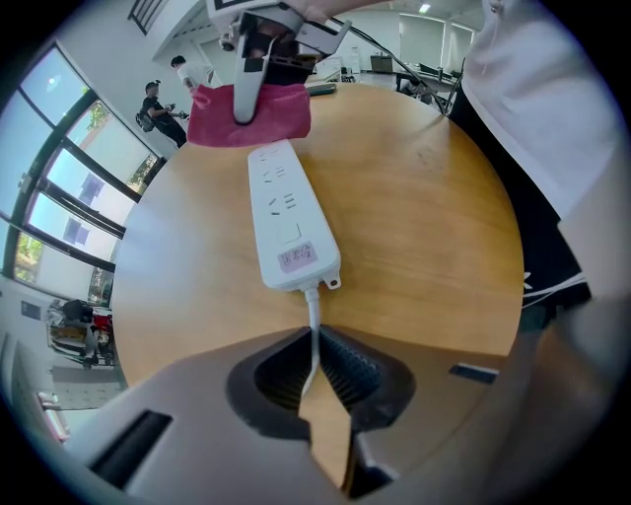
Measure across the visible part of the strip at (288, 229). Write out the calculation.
True size ≈ 5.6 cm
Edges: (254, 236), (328, 223)
Apparent size = √((328 − 254)² + (236 − 223)²) = 75 px
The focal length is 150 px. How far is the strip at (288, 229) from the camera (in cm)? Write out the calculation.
Distance = focal length × true size / apparent size = 150 × 5.6 / 75 = 11.2 cm
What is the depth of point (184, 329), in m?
0.13
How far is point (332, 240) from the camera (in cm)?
10.0
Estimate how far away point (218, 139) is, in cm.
13.4
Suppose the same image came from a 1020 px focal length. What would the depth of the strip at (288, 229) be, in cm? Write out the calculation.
Distance = focal length × true size / apparent size = 1020 × 5.6 / 75 = 76.2 cm
